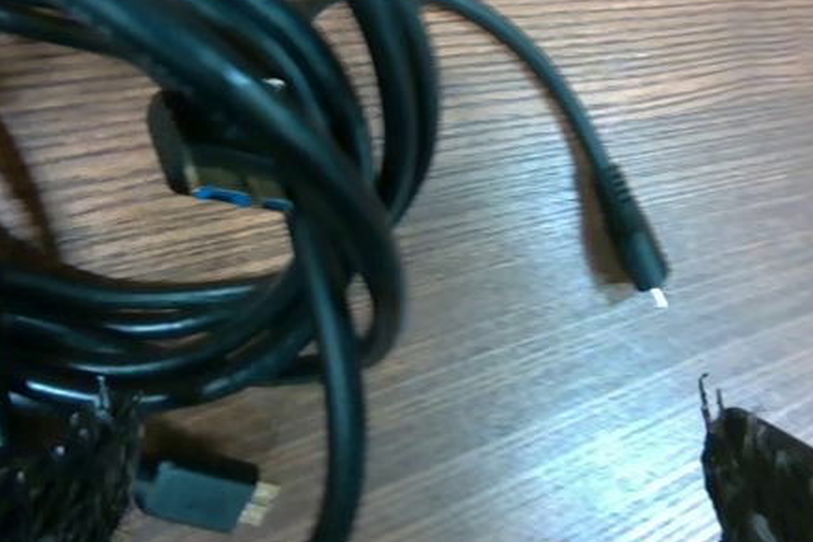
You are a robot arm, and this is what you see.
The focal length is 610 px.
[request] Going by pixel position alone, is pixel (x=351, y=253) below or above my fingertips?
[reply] above
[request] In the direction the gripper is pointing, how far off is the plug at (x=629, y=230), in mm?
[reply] 92 mm
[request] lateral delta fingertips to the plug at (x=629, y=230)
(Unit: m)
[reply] 0.060 m right
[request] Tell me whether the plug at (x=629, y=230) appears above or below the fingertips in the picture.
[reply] above
